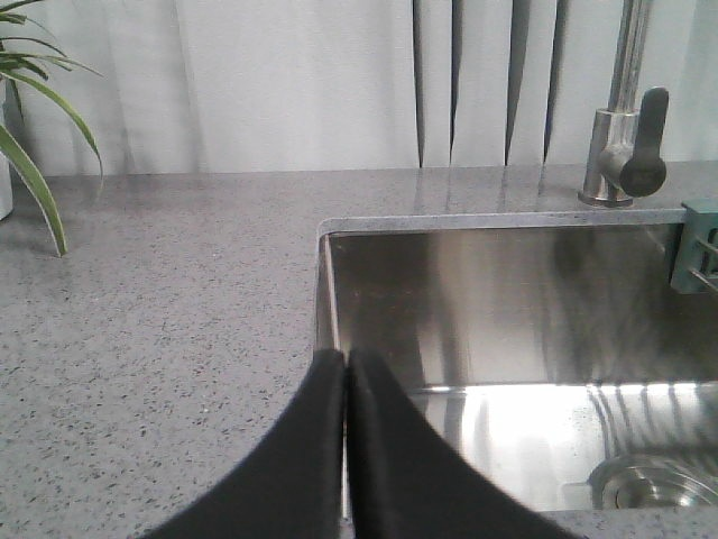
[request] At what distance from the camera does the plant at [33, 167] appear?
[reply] Approx. 0.45m.
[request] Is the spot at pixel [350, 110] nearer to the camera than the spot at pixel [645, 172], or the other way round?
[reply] The spot at pixel [645, 172].
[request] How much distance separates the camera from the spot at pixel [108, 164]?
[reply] Approx. 0.70m.
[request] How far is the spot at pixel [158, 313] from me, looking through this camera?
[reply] Approx. 0.38m.
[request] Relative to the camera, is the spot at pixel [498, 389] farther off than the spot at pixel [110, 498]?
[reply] Yes.
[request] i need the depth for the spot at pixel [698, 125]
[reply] Approx. 0.70m.
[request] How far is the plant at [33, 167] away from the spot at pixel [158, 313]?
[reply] Approx. 0.19m.
